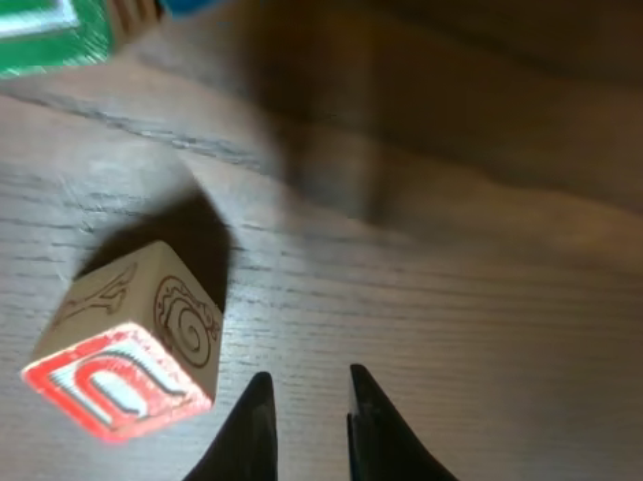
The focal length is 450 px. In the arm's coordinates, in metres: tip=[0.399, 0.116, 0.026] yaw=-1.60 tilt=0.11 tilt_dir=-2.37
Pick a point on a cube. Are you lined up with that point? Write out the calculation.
Cube: at (122, 366)
Where the gripper would land: (290, 307)
Offset right in the image ~ -0.037 m
Offset up in the image ~ 0.009 m (as if seen from straight overhead; perspective puts the point's pixel below the landing spot)
Image right, in the arm's axes = (cos(yaw), sin(yaw)) = (cos(-1.60), sin(-1.60)) = (-0.029, -1.000)
Image up, in the arm's axes = (-sin(yaw), cos(yaw)) = (1.000, -0.029)
Move = offset right * image right + offset up * image up = -0.037 * (-0.029, -1.000) + 0.009 * (1.000, -0.029) = (0.010, 0.037) m
Target = tip + move = (0.399, 0.116) + (0.010, 0.037) = (0.409, 0.153) m
Length of the move = sqrt(0.010**2 + 0.037**2) = 0.038 m
Lined up (within 0.02 m)? 0.038 >= 0.02, so no
